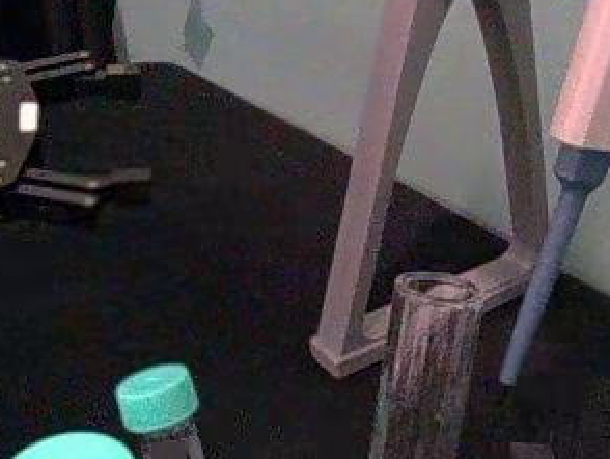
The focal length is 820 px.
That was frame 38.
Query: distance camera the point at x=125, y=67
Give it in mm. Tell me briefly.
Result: The point at x=125, y=67 sits about 426 millimetres away.
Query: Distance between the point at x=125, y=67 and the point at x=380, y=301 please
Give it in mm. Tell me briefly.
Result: 196 millimetres
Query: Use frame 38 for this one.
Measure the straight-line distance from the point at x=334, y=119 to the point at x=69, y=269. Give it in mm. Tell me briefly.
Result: Close to 263 millimetres.
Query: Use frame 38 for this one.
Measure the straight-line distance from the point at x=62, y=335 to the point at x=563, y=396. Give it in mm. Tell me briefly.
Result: Looks like 272 millimetres.
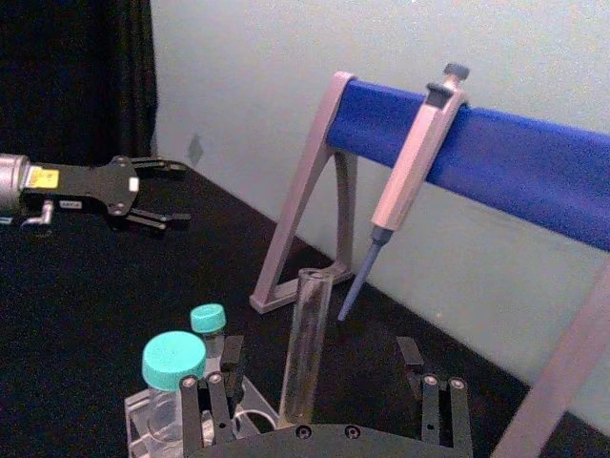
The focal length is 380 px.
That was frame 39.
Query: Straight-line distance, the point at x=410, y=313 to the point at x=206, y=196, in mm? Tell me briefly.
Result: Straight line: 447 millimetres.
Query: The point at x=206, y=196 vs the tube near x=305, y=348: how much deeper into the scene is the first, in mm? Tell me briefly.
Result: Around 541 millimetres, I think.
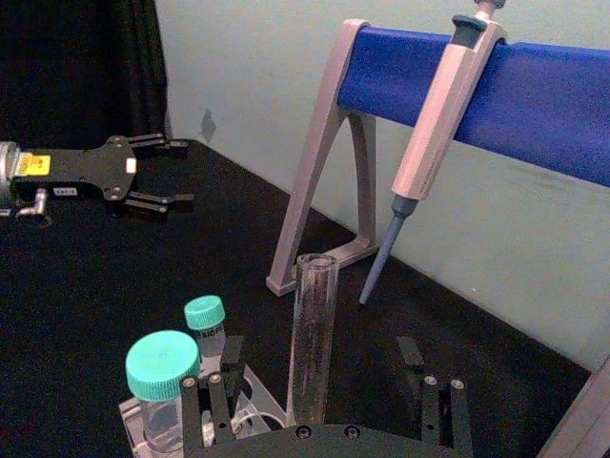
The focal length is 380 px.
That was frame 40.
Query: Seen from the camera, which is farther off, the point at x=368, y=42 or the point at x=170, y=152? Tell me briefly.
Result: The point at x=170, y=152 sits farther back.
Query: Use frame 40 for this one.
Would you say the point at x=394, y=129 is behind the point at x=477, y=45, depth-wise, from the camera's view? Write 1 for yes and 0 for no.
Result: 1
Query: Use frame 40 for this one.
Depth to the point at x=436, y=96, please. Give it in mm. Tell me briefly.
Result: Depth: 240 millimetres.
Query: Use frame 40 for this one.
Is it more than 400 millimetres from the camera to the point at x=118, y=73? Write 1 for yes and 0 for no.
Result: 1
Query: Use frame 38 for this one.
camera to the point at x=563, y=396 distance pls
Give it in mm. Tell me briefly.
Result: Roughly 403 millimetres.
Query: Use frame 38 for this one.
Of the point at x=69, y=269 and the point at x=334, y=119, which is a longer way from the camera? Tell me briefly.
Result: The point at x=334, y=119 lies farther out.
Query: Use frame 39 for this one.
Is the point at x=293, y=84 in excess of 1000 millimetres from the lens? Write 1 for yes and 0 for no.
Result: 0
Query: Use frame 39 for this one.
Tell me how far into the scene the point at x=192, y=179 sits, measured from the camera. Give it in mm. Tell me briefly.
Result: Roughly 811 millimetres from the viewpoint.
